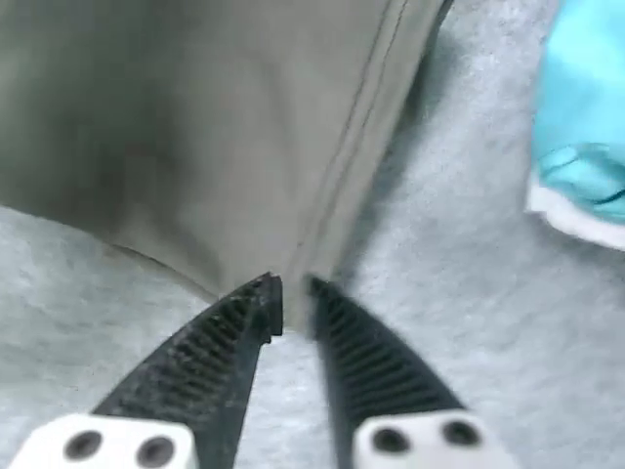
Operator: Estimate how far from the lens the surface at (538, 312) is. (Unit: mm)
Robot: About 198mm.
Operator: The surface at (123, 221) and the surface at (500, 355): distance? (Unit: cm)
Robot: Somewhere around 17.8cm.
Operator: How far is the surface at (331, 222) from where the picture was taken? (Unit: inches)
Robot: Depth: 7.0in.
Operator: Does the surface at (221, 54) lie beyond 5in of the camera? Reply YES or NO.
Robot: YES
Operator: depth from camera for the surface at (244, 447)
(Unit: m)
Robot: The camera is 0.212m from the surface at (244, 447).
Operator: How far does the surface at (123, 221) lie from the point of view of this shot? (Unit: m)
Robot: Around 0.195m.
